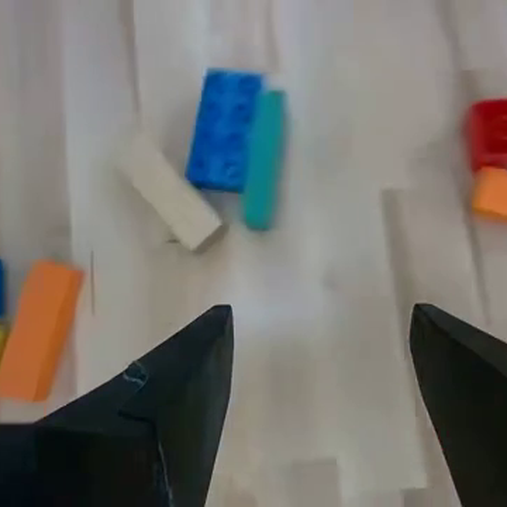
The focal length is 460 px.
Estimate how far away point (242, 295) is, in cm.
24.4
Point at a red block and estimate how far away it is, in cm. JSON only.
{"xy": [506, 140], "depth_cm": 23.1}
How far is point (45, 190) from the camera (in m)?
0.26
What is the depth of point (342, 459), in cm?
22.9
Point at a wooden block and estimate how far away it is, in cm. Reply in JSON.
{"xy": [45, 311], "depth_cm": 23.5}
